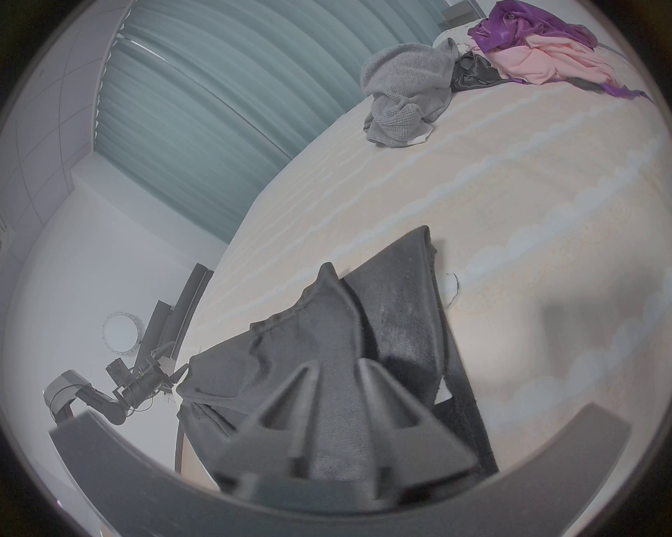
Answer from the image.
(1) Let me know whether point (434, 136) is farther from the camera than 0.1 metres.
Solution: yes
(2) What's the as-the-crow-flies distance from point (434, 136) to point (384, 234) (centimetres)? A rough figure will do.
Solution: about 16 centimetres
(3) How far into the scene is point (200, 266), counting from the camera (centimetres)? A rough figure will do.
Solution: about 193 centimetres
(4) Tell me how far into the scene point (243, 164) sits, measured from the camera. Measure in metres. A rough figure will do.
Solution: about 1.40 metres
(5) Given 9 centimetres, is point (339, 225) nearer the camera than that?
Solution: no
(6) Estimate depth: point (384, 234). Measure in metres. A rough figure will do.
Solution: about 0.15 metres
